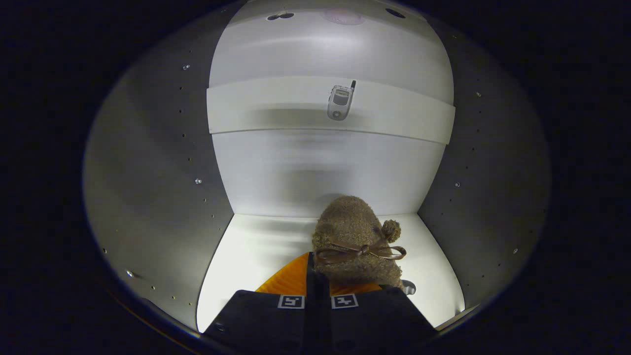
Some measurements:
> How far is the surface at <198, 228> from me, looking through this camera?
6 inches
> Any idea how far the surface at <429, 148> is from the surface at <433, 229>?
6 inches
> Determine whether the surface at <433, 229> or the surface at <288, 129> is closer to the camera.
The surface at <288, 129>
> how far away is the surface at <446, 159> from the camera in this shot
8 inches
